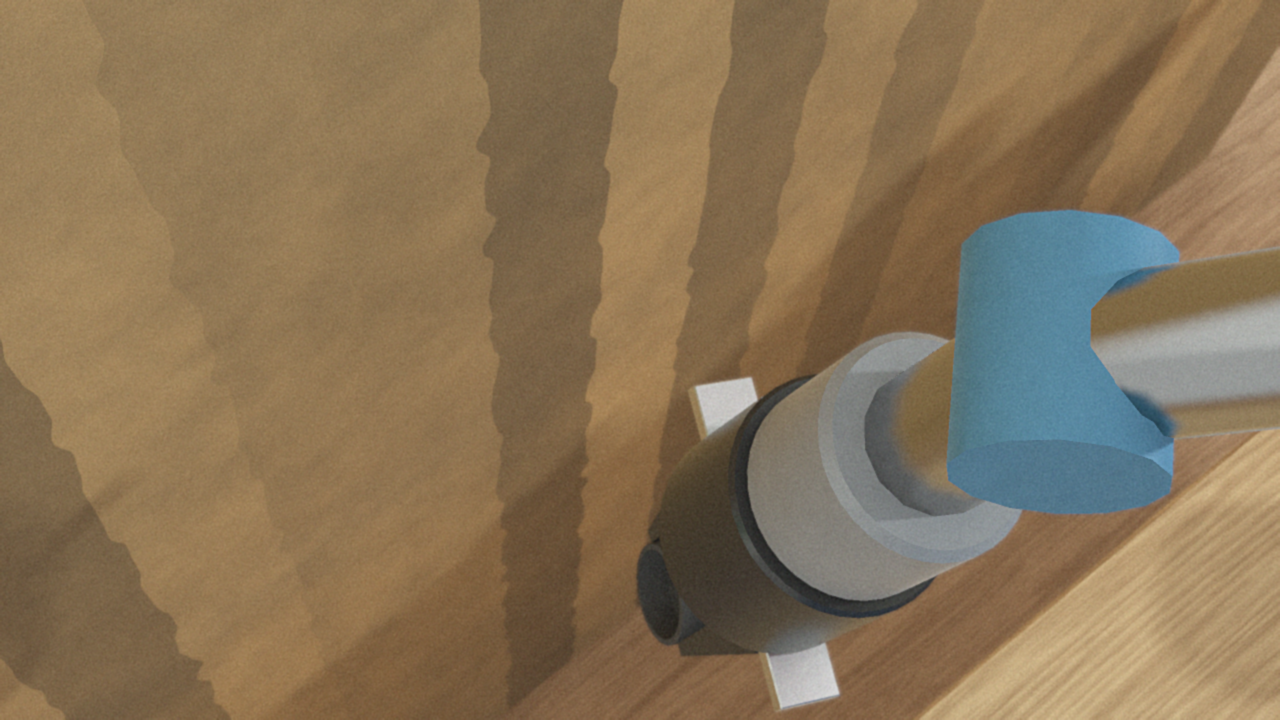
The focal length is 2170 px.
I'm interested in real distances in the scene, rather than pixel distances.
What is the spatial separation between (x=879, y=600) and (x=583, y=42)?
0.717 ft

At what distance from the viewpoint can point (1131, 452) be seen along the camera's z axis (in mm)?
520

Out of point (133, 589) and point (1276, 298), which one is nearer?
point (1276, 298)

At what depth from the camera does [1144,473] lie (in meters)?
0.53

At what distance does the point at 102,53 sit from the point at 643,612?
334 mm

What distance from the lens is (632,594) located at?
62.18 inches

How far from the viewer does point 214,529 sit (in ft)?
2.85

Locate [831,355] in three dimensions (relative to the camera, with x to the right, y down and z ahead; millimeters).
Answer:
(124, -3, 1402)

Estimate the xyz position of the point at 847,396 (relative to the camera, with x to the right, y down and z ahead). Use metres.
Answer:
(0.058, 0.010, 0.610)

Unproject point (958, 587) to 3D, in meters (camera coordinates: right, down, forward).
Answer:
(0.242, 0.173, 1.652)

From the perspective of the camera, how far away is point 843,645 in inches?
64.25

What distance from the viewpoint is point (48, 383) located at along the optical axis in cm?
66.4

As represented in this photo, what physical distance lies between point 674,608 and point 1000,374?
29.1cm

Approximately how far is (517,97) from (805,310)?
542 millimetres

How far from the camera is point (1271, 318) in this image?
0.50 m

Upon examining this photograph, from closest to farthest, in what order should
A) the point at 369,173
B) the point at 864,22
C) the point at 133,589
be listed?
the point at 369,173 < the point at 133,589 < the point at 864,22

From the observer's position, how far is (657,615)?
79.5cm

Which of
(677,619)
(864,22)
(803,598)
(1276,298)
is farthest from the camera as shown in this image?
(864,22)

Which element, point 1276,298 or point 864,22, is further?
point 864,22

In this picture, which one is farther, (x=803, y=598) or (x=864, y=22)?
(x=864, y=22)

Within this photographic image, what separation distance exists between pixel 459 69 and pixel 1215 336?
0.28 metres

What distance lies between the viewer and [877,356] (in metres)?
0.62

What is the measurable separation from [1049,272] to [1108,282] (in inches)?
0.57
